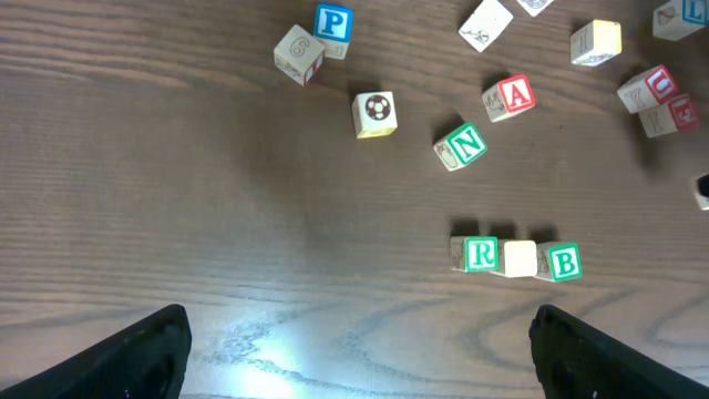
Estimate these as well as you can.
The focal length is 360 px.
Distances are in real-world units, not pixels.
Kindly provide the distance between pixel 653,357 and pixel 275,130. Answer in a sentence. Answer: A straight line from pixel 653,357 to pixel 275,130 would be 43.0 cm long.
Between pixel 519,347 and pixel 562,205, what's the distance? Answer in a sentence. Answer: distance from pixel 519,347 to pixel 562,205 is roughly 14.3 cm
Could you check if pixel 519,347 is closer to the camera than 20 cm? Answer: no
